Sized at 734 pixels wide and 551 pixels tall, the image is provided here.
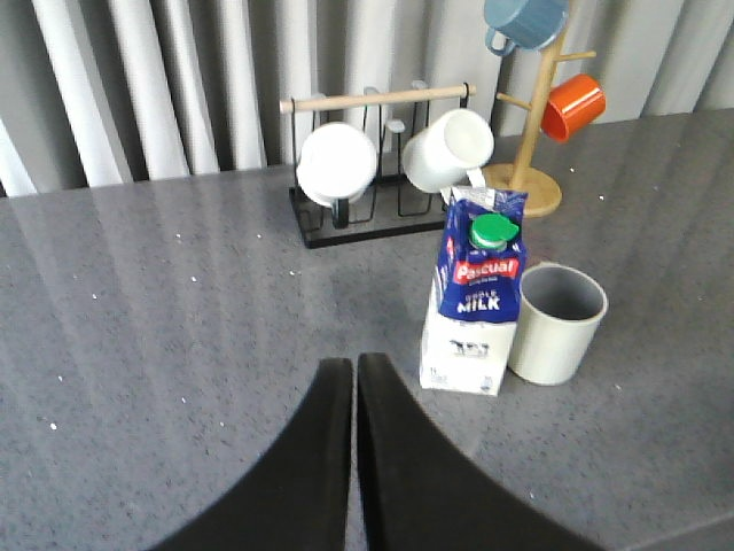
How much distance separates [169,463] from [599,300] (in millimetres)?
421

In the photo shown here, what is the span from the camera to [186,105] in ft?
2.62

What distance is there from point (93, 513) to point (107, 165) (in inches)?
20.11

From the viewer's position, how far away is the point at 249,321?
0.63 metres

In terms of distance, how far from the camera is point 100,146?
2.608 ft

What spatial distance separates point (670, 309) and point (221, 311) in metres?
0.51

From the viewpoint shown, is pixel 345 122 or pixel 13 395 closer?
pixel 13 395

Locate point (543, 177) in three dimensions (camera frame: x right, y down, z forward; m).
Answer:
(0.262, -0.109, 0.843)

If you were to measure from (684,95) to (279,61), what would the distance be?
0.73 meters

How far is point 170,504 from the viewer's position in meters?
0.47

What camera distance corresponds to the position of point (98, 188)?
2.695ft

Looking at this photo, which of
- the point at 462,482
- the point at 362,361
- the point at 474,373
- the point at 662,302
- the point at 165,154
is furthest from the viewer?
the point at 165,154

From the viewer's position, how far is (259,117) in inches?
33.62

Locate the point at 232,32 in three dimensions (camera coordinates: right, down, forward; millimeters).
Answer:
(-180, -289, 752)

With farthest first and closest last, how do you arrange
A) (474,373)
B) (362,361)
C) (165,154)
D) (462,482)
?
(165,154)
(474,373)
(362,361)
(462,482)

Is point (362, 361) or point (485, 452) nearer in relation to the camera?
point (362, 361)

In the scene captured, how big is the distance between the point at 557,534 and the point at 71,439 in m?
0.56

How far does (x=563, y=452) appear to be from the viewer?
513 mm

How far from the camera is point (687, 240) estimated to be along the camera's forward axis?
74.3 cm

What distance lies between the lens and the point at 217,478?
0.49m

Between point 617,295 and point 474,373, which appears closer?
point 474,373

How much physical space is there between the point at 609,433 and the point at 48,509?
493 millimetres

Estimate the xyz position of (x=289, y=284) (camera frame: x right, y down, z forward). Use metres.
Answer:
(-0.095, 0.041, 0.680)
